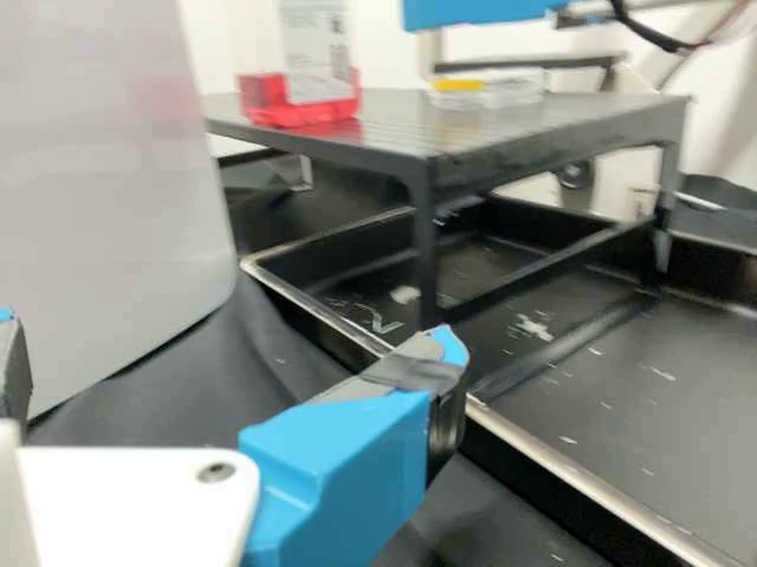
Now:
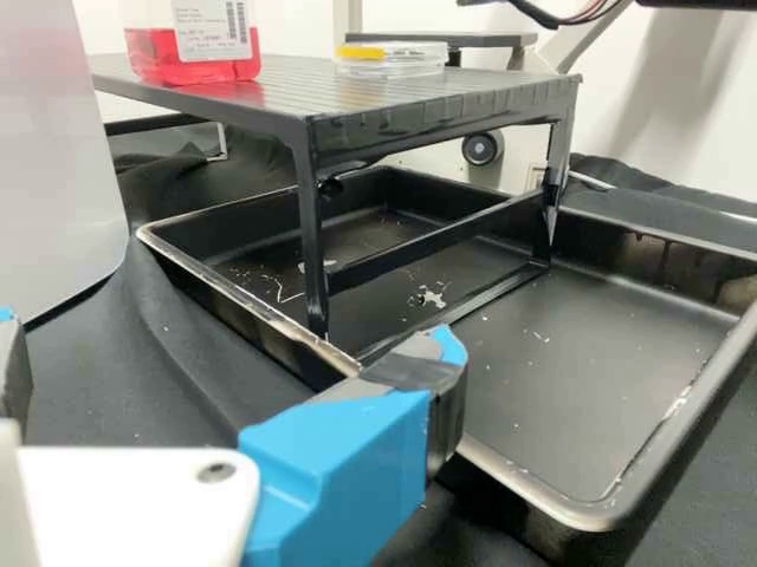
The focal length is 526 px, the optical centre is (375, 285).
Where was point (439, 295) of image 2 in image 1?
[544, 328]
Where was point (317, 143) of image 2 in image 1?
[436, 181]
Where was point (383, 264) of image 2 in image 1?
[493, 296]
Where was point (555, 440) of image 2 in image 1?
[691, 488]
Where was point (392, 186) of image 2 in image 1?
[484, 212]
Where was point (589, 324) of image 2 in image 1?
[713, 358]
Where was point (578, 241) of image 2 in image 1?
[692, 268]
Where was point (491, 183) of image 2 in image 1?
[586, 207]
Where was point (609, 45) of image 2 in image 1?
[710, 59]
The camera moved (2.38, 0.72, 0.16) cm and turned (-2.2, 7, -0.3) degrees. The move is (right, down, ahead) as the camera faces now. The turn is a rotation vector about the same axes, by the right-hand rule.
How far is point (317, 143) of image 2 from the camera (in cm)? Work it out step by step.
Match in image 1: (436, 181)
Lens distortion: small
Corrected for the turn = (436, 181) rotated by (2.2, -7, 0.3) degrees = (372, 161)
Shift in x = 372 - 317 = 55 px
Pixels from centre = 372 - 375 = -3 px
Depth = (focal length * move right - pixels from centre * move ahead) / shift = (526 * 2.38 - (-3) * 0.16) / 55 = (1251.88 - (-0.48)) / 55 = 1252.36 / 55 = 22.8 cm
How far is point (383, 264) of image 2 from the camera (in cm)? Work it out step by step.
Match in image 1: (493, 296)
Lens distortion: small
Corrected for the turn = (493, 296) rotated by (2.2, -7, 0.3) degrees = (427, 276)
Shift in x = 427 - 383 = 44 px
Pixels from centre = 427 - 375 = 52 px
Depth = (focal length * move right - pixels from centre * move ahead) / shift = (526 * 2.38 - 52 * 0.16) / 44 = (1251.88 - 8.32) / 44 = 1243.56 / 44 = 28.3 cm
